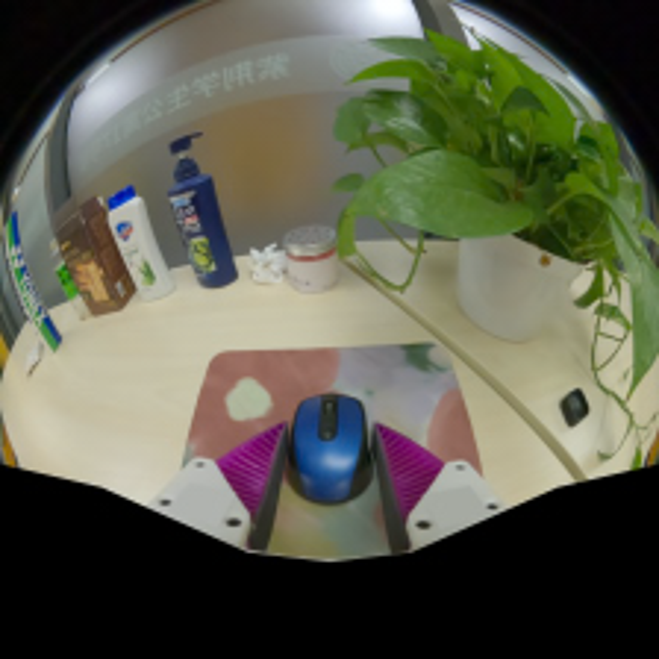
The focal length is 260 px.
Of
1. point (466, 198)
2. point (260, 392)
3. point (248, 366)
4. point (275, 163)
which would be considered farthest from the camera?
point (275, 163)

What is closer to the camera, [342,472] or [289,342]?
[342,472]

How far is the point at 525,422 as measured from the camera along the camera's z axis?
0.601ft

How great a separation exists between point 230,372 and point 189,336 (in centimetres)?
9.6

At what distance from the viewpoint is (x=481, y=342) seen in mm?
260

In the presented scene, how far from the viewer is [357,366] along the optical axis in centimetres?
24.9

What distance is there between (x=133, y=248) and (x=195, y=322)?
0.170 metres

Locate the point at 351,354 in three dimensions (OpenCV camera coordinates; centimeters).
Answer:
(2.2, 2.6, 25.9)

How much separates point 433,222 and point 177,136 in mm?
537

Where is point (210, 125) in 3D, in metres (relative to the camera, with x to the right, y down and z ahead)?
(-0.227, -0.387, 0.326)

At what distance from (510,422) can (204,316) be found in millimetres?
385

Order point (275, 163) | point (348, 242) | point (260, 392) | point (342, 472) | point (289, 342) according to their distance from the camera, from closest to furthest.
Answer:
point (342, 472) < point (348, 242) < point (260, 392) < point (289, 342) < point (275, 163)

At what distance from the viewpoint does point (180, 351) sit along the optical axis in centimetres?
28.0

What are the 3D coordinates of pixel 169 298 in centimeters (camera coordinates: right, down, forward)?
(-26.8, -5.0, 36.7)

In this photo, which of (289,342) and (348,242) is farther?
(289,342)

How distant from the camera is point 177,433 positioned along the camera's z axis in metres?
0.202

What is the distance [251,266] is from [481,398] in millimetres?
341

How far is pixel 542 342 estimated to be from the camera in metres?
0.248

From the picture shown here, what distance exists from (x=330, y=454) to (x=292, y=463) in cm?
2.8

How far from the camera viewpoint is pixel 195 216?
28.0 centimetres

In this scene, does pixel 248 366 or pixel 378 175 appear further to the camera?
pixel 248 366

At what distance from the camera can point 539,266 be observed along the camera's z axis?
166 millimetres

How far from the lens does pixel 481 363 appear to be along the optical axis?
0.785ft
